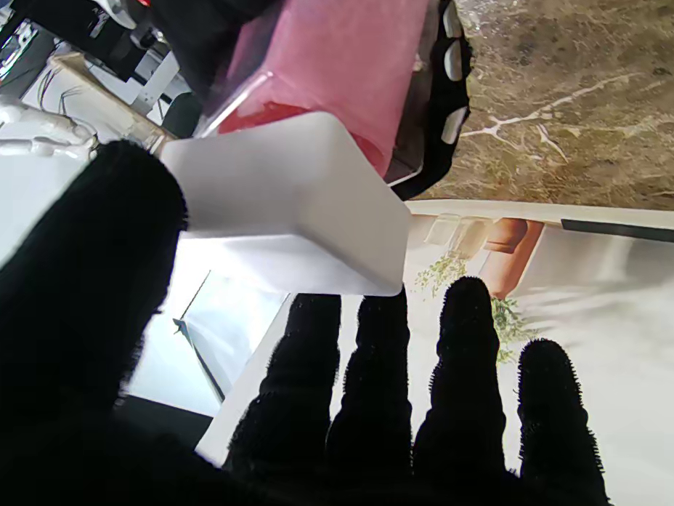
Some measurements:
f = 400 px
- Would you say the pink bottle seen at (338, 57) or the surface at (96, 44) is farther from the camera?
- the surface at (96, 44)
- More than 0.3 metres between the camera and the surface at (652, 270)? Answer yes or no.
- yes
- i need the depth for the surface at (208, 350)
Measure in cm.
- about 254.7 centimetres
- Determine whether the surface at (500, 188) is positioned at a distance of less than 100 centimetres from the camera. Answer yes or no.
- yes
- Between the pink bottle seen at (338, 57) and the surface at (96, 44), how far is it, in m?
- about 2.782 metres
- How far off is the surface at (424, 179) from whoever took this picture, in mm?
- about 138 millimetres
